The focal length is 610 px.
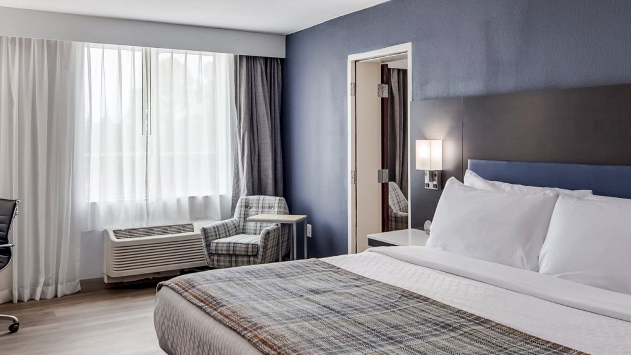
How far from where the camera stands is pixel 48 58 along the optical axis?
5.50 meters

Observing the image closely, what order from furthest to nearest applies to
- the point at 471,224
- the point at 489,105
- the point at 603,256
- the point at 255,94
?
the point at 255,94, the point at 489,105, the point at 471,224, the point at 603,256

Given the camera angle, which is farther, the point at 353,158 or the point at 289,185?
the point at 289,185

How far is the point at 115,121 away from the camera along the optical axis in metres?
5.86

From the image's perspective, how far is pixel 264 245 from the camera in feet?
18.0

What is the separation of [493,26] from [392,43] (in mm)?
1092

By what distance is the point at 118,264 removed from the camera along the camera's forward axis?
5626 millimetres

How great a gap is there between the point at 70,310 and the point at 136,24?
8.59 ft

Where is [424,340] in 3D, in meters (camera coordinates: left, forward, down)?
(-0.36, 1.98, 0.54)

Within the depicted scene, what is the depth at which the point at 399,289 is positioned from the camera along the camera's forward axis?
8.66 ft

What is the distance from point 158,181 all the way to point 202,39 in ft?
4.82

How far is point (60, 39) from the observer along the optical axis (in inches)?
211

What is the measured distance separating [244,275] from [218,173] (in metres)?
3.58

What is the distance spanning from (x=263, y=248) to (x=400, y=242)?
5.77 feet

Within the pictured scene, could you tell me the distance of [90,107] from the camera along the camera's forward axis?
5732mm

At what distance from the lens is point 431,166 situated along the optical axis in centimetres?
429

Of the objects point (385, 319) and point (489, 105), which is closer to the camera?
point (385, 319)

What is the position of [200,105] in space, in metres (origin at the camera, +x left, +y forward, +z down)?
(1.17, 6.30, -0.73)

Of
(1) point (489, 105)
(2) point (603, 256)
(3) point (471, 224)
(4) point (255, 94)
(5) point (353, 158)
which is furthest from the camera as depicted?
(4) point (255, 94)

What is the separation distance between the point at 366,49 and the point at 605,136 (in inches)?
96.5

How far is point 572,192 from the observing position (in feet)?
10.3

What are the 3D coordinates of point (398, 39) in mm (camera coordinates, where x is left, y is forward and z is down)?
(-655, 4802, -1073)

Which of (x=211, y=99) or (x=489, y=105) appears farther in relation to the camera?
(x=211, y=99)
